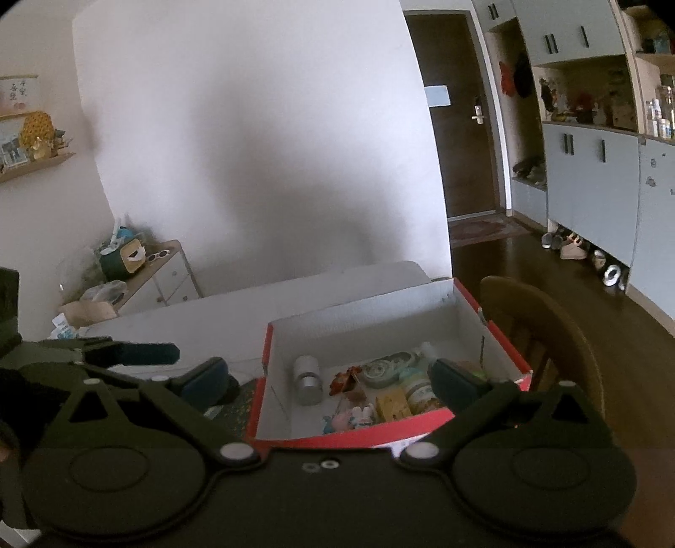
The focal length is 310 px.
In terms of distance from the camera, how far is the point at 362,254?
1398 millimetres

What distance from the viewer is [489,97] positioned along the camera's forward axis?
7.035 feet

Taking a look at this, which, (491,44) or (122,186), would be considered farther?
(491,44)

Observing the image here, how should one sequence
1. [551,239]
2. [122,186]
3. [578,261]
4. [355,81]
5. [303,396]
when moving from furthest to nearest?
[551,239] → [578,261] → [122,186] → [355,81] → [303,396]

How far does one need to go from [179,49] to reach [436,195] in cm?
131.0

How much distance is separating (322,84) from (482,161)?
81.96 inches

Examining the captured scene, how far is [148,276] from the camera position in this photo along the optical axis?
109.7 centimetres

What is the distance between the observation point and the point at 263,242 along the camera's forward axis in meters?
1.362

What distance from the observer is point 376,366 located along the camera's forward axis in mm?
416

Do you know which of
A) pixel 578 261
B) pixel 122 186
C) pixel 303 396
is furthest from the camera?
pixel 578 261

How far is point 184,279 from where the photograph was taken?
1.349 metres

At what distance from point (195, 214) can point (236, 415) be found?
1.125 m

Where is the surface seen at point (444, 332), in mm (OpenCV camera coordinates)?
(165, 64, 442)

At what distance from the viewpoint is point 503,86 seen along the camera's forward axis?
6.520 feet

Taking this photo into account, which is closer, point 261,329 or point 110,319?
point 261,329

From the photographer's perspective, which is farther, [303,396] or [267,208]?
[267,208]

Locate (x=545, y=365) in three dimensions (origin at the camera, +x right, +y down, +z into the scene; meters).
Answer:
(0.345, 0.124, 0.414)

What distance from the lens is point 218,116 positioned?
1.096 meters

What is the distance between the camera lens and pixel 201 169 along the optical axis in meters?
1.199

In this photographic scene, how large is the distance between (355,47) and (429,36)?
70.78 inches

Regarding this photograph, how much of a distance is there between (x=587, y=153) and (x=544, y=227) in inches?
33.89

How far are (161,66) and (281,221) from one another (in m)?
0.930

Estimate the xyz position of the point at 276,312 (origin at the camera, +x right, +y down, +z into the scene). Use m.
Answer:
(-0.115, 0.048, 0.647)
